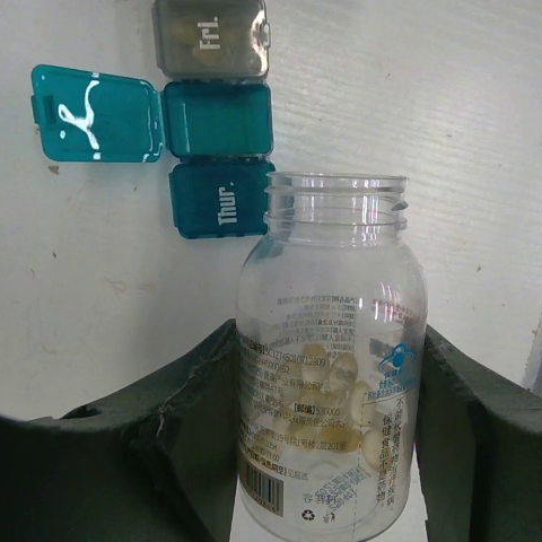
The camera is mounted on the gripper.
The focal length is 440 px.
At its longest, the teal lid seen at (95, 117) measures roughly 0.04 metres.
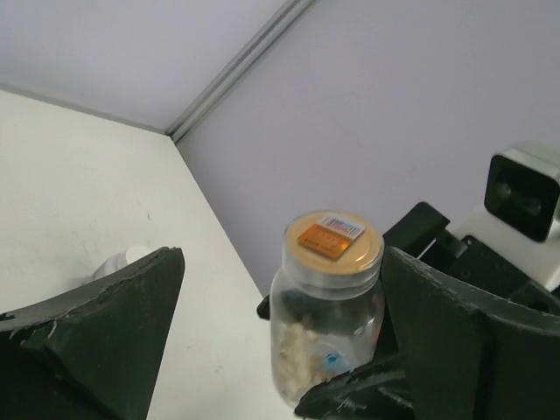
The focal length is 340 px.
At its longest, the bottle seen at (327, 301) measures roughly 0.07 metres.
